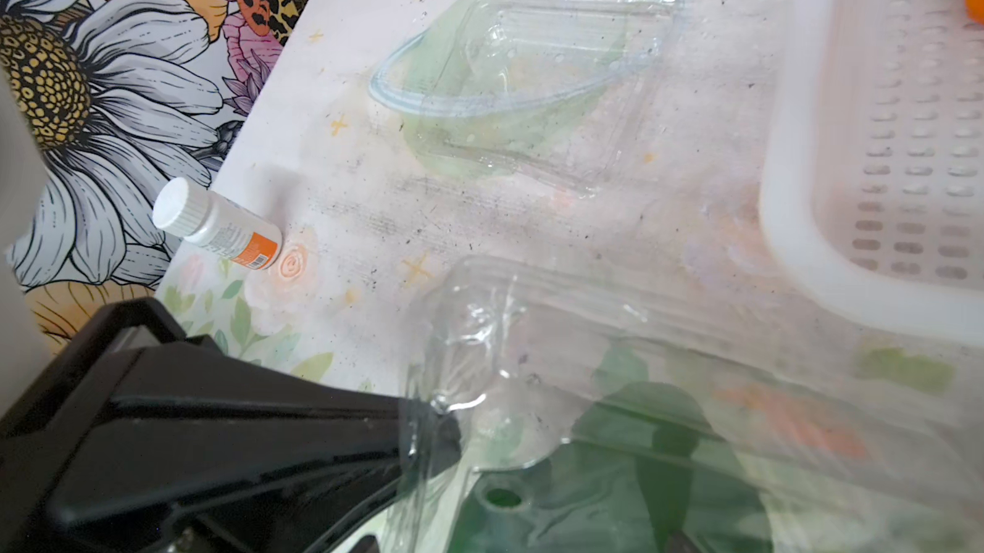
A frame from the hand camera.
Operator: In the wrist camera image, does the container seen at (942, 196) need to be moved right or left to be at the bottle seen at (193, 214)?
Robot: left
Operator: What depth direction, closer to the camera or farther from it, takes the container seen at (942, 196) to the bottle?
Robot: farther
